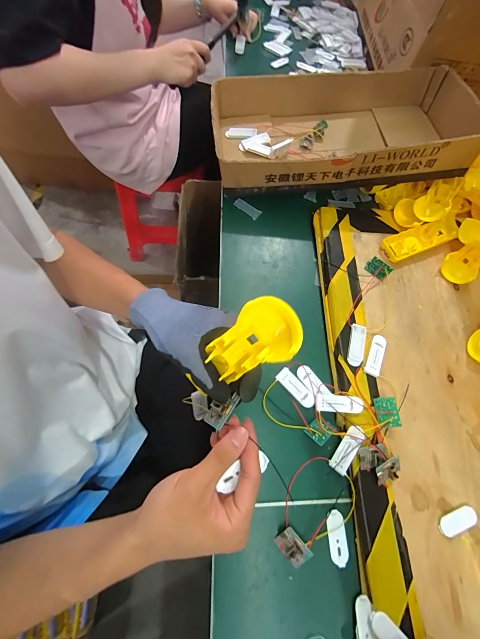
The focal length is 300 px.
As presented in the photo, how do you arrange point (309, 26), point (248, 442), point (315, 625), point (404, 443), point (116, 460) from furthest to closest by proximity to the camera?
point (309, 26), point (116, 460), point (404, 443), point (315, 625), point (248, 442)

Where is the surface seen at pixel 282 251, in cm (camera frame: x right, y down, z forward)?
(7.1, -11.4, 47.5)

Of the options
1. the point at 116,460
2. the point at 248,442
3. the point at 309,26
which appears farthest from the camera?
the point at 309,26

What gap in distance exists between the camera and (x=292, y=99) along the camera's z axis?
1.734 ft

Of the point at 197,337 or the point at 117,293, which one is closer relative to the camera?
the point at 197,337

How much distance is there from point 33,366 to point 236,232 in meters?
0.32

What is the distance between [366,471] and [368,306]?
217 mm

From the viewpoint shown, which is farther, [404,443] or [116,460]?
[116,460]

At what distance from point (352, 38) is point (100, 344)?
0.90 meters

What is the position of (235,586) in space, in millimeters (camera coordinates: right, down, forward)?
(-3, 272, 330)

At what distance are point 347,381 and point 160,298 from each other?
26.2 cm

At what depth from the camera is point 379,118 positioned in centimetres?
53.5

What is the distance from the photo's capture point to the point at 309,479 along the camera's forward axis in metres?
0.37

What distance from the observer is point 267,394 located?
1.288 ft

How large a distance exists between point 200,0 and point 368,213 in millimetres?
686

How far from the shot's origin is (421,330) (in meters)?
0.43

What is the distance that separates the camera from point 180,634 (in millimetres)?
869

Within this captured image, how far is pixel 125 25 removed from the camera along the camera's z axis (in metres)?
0.54

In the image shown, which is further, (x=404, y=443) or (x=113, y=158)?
(x=113, y=158)

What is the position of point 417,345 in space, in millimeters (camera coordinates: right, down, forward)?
(258, 35, 423)

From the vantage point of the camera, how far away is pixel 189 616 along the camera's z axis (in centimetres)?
87.2

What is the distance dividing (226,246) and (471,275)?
1.266 ft

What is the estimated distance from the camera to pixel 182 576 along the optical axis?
0.91 meters
